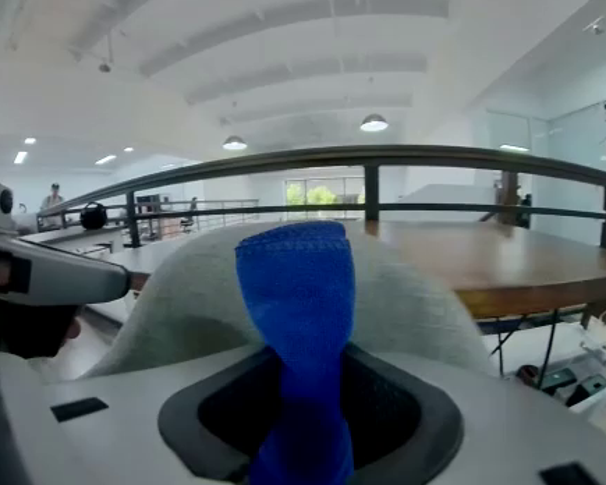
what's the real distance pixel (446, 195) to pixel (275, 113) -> Straight line: 16.2 ft.
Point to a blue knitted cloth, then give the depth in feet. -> (298, 344), 0.3 ft
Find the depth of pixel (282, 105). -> I'd say 15.7 ft.
